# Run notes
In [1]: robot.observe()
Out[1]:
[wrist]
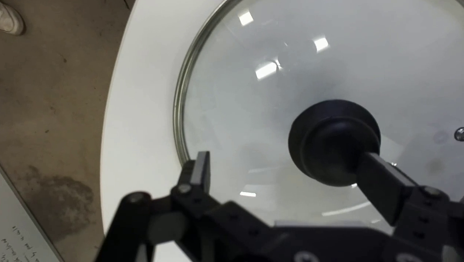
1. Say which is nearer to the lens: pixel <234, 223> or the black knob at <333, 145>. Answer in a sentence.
Pixel <234, 223> and the black knob at <333, 145> differ in depth, and the closer of them is pixel <234, 223>.
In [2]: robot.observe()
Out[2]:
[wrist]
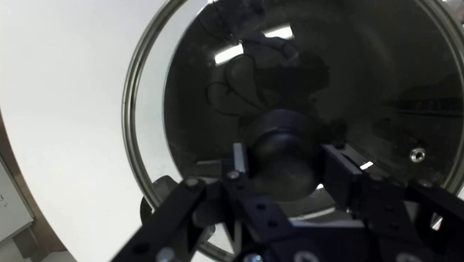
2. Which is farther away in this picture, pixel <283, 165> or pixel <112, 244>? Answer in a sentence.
In terms of distance to the camera, between pixel <283, 165> and pixel <112, 244> the larger belongs to pixel <112, 244>.
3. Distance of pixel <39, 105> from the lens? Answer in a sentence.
From the lens, pixel <39, 105> is about 402 mm away.
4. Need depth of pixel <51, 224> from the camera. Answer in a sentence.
Looking through the camera, pixel <51, 224> is about 470 mm away.
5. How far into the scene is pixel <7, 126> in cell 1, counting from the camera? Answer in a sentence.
Pixel <7, 126> in cell 1 lies at roughly 1216 mm from the camera.
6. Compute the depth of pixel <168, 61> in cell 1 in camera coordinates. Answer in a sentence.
The estimated depth of pixel <168, 61> in cell 1 from the camera is 233 mm.
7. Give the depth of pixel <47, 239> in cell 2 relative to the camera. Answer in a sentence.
The range from the camera to pixel <47, 239> in cell 2 is 1502 mm.
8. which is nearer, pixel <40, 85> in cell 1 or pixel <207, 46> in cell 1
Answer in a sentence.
From the camera's viewpoint, the closer of pixel <40, 85> in cell 1 and pixel <207, 46> in cell 1 is pixel <207, 46> in cell 1.
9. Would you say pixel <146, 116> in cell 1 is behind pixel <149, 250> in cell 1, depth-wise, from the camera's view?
Yes
